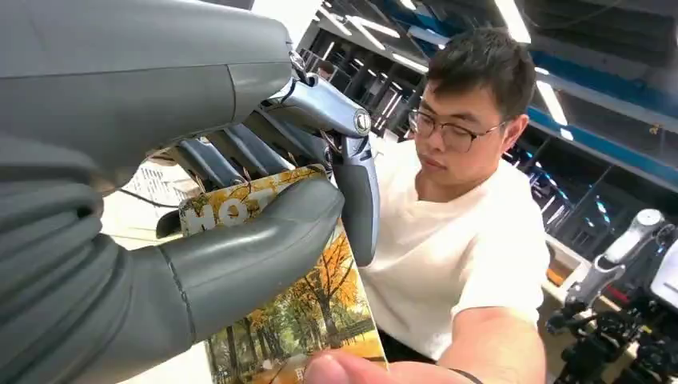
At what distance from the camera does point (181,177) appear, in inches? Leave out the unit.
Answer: 22.3
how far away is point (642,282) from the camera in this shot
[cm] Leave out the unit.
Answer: 134.8
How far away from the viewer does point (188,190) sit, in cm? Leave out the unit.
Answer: 57.0
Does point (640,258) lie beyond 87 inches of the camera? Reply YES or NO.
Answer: NO
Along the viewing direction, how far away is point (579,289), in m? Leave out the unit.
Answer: 1.522
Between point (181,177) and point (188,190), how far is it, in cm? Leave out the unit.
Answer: 2.4
